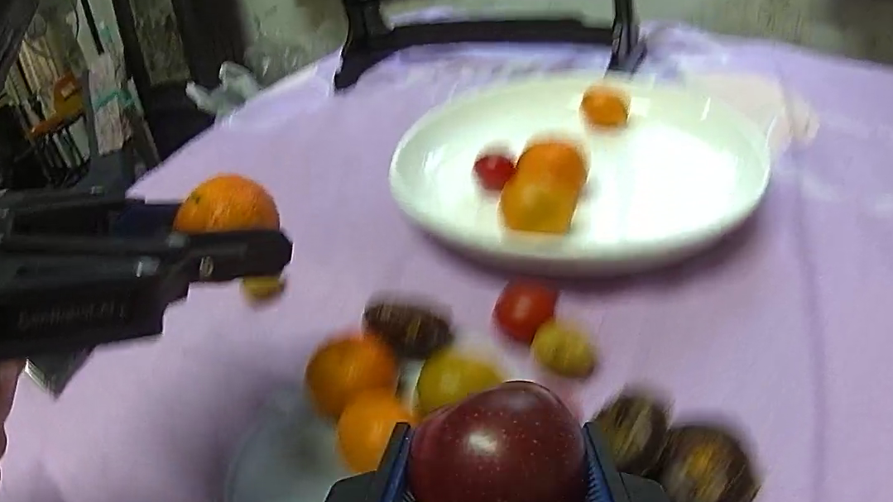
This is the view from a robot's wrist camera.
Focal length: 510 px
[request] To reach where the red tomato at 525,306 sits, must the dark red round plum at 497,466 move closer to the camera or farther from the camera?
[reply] farther
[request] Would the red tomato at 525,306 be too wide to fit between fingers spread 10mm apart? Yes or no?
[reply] Yes.
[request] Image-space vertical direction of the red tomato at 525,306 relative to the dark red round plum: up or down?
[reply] up
